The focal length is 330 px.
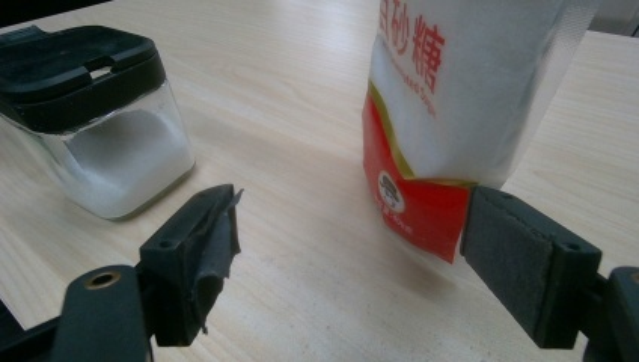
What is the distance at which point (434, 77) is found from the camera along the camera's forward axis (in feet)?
0.37

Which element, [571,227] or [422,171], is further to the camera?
[571,227]

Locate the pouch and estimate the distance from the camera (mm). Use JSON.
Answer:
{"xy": [452, 113], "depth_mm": 112}

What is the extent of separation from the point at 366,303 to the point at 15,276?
189 mm

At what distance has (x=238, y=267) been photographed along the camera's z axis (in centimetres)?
17.8

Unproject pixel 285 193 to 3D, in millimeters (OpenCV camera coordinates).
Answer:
(-22, 9, 217)

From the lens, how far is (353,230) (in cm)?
19.5

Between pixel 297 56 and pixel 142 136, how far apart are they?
235 mm

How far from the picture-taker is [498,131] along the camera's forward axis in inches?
4.18

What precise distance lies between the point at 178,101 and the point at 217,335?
0.23m

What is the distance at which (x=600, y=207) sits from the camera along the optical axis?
204 mm

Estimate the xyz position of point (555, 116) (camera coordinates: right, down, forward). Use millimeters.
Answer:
(202, -55, 278)

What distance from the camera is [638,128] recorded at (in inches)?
10.35

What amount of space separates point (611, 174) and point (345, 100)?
0.21 m

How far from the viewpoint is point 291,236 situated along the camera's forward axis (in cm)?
19.2

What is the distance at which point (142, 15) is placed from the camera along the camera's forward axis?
49.1cm

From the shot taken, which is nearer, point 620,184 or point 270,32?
point 620,184

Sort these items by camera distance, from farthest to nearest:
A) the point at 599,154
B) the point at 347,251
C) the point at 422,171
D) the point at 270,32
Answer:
the point at 270,32 > the point at 599,154 > the point at 347,251 > the point at 422,171
